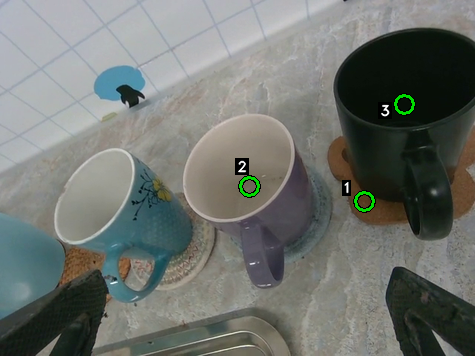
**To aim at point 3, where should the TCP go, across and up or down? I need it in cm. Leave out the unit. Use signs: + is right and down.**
+12.8, -2.5

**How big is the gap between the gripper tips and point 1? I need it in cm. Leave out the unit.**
17.8

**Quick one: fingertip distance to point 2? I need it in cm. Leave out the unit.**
18.9

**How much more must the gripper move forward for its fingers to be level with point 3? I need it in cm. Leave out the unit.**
16.5

